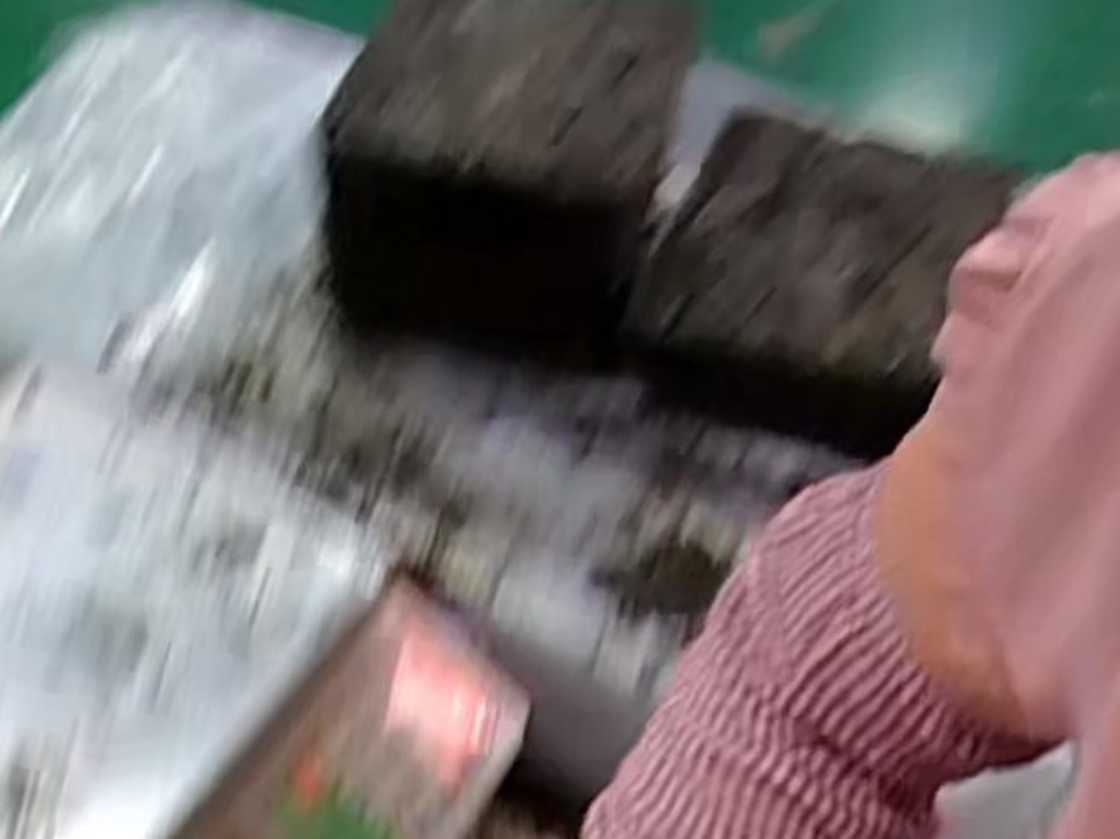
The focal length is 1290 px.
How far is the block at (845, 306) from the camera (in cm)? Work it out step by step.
Opposite edges: (866, 137), (751, 422)
True span ≈ 18.7 cm
Span in pixels = sqrt((866 - 751)^2 + (422 - 137)^2) = 307 px
Depth = focal length * true span / span in pixels = 1290 * 18.7 / 307 = 78.6 cm
